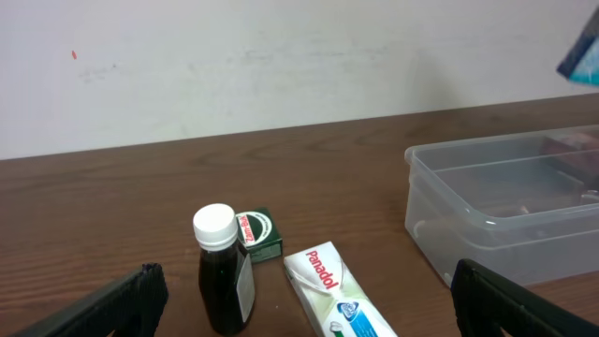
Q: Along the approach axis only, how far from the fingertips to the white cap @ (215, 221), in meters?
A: 0.099 meters
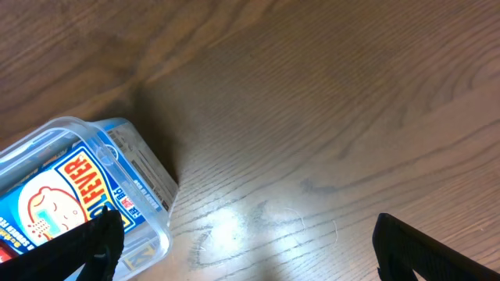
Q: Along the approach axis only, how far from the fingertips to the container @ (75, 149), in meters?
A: 0.130 meters
